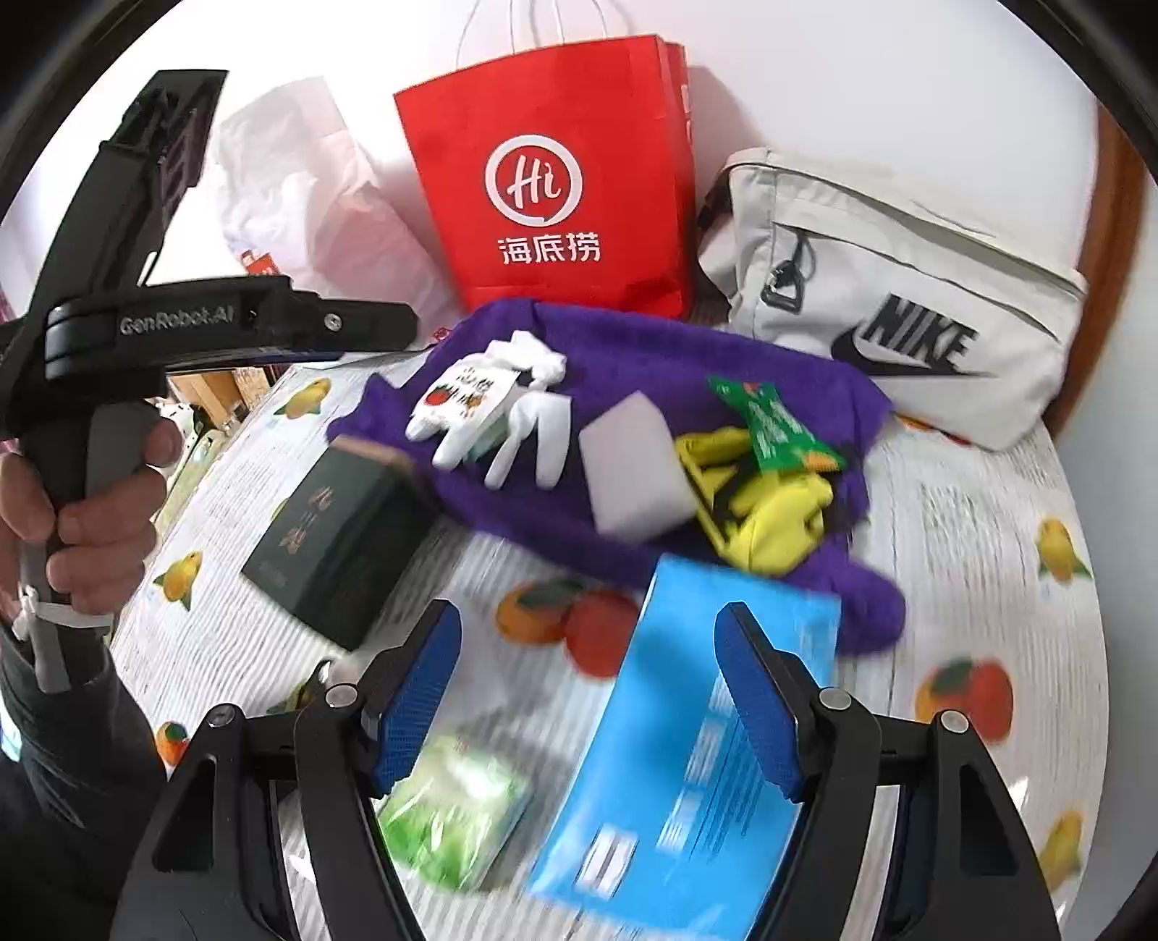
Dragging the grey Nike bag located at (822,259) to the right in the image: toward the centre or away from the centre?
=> Away from the centre.
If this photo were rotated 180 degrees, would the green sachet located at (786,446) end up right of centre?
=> No.
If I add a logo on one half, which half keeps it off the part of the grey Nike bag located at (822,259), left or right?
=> Left.
